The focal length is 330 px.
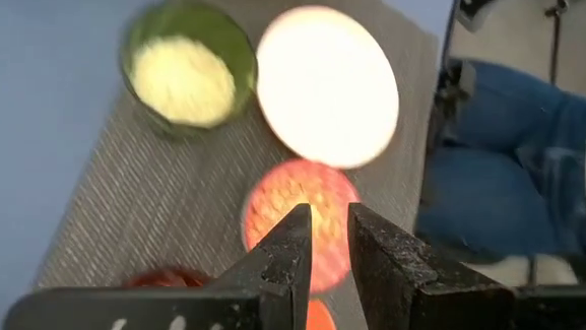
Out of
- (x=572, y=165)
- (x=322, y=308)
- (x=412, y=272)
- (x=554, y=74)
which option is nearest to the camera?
(x=412, y=272)

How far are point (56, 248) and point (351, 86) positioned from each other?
1.087 feet

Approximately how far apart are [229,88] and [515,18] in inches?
98.26

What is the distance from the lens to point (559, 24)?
2242 millimetres

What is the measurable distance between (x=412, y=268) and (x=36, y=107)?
1.022ft

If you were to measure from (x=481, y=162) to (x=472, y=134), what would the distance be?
0.220ft

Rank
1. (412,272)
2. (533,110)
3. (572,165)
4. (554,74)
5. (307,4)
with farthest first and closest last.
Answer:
(554,74) → (533,110) → (572,165) → (307,4) → (412,272)

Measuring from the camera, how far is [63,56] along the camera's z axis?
27.9 cm

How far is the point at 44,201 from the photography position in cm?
25.9

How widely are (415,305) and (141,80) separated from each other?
231 mm

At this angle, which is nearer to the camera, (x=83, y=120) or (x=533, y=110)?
(x=83, y=120)

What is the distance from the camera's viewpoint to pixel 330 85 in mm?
385

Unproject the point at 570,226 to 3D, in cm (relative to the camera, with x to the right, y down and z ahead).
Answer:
(47.4, 10.6, 54.1)

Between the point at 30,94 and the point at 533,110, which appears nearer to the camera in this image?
the point at 30,94

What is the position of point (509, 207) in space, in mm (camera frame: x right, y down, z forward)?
(381, 75, 563)

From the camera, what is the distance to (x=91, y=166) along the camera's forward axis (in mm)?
276

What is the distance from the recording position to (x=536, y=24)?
7.048 feet

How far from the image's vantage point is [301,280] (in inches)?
2.76

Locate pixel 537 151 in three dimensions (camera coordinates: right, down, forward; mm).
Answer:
(476, -26, 618)

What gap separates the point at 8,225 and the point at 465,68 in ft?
1.653

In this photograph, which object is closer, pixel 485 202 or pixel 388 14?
pixel 388 14

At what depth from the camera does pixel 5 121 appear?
25.6 cm

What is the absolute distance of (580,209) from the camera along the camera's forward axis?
529mm
